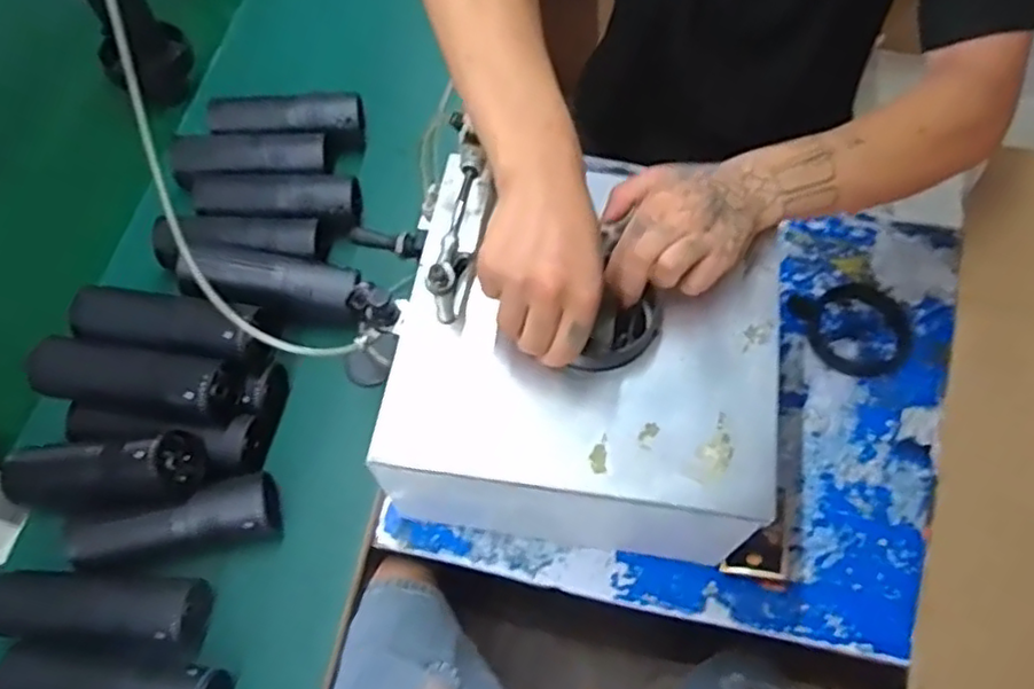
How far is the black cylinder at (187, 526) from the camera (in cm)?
61.6
